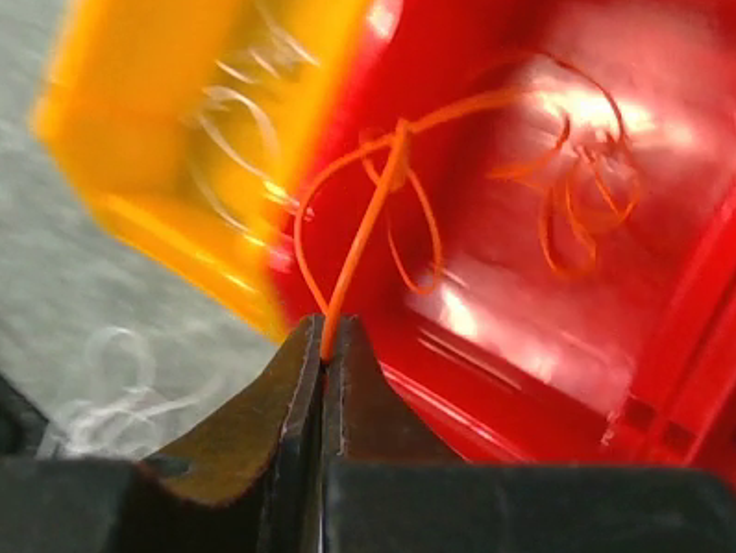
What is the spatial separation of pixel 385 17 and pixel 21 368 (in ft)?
0.994

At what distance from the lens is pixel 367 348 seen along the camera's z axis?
124 mm

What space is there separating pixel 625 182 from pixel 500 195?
0.045m

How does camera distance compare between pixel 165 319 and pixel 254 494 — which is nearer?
pixel 254 494

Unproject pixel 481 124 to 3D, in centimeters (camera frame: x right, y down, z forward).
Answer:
(4.3, -5.8, 27.5)

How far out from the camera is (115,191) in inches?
12.31

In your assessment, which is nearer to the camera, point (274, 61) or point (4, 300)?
point (274, 61)

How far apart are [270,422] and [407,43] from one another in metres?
0.157

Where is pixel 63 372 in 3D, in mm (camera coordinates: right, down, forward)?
(-161, 51, 384)

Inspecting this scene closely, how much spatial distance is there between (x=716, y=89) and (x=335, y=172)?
13.0 centimetres

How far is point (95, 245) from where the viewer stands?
0.372 m

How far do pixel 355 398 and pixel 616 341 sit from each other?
0.179 metres

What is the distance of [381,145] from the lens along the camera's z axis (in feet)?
0.756

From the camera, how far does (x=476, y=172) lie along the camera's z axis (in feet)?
0.907

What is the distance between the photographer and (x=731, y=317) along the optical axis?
0.168m

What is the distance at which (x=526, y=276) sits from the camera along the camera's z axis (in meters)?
0.269

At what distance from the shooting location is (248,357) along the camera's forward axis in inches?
12.95

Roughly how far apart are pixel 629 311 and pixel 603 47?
0.307ft

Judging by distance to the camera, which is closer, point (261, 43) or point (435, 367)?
point (435, 367)

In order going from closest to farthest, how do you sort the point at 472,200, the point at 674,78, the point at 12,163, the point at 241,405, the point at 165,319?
the point at 241,405, the point at 674,78, the point at 472,200, the point at 165,319, the point at 12,163

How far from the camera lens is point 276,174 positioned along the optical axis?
0.227 m

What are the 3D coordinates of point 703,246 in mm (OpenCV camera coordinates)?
(80, -7, 173)

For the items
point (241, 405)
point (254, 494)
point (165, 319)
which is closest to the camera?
point (254, 494)
